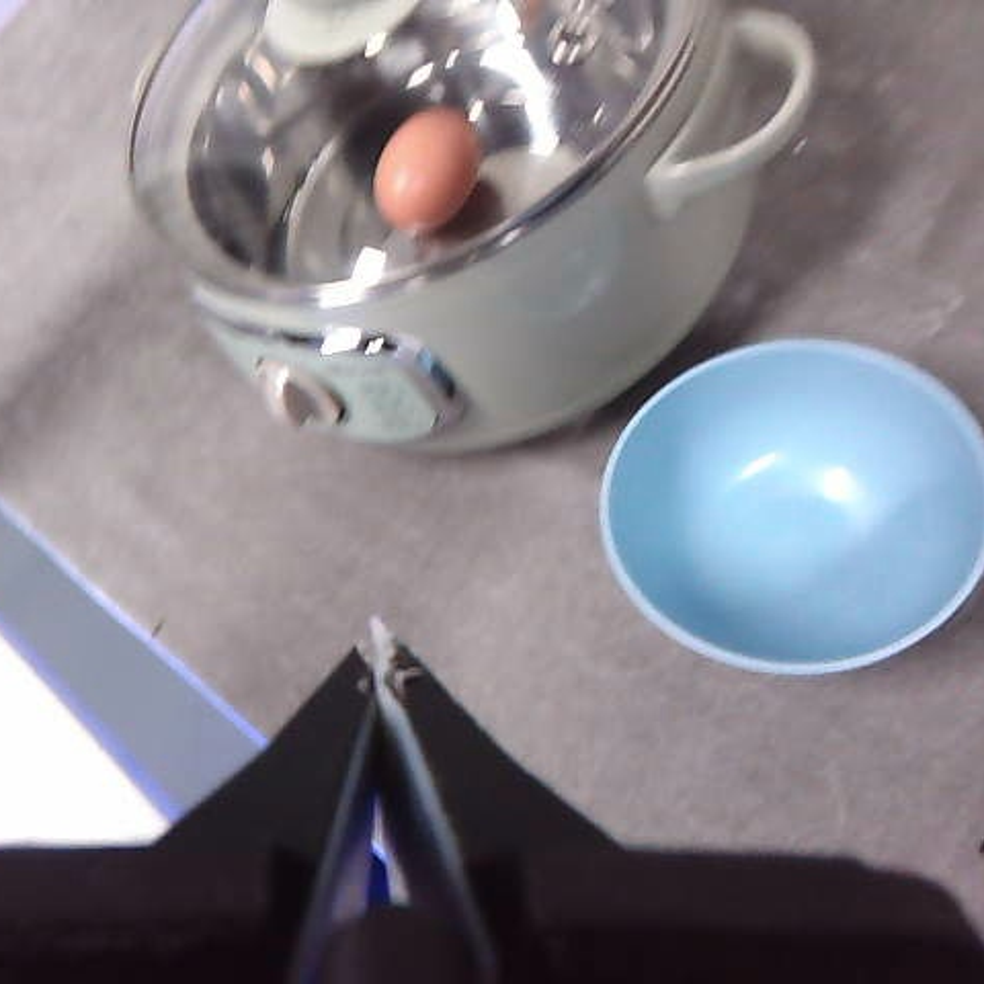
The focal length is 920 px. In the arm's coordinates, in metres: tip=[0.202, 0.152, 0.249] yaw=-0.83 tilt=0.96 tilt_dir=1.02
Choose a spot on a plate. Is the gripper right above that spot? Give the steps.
Plate: pixel (800, 503)
Going straight down, the gripper lands at: (621, 889)
Offset right in the picture ≈ 0.085 m
Offset up in the picture ≈ 0.130 m
Picture right, in the arm's axes = (cos(yaw), sin(yaw)) = (cos(-0.83), sin(-0.83)) = (0.675, -0.738)
Picture up, in the arm's axes = (-sin(yaw), cos(yaw)) = (0.738, 0.675)
Move = offset right × picture right + offset up × picture up = 0.085 × (0.675, -0.738) + 0.130 × (0.738, 0.675) = (0.153, 0.025) m
Goal = tip + move = (0.202, 0.152) + (0.153, 0.025) = (0.355, 0.177) m
Distance to move = √(0.153² + 0.025²) = 0.155 m
Lined up (within 0.02 m)? 0.155 ≥ 0.02, so no
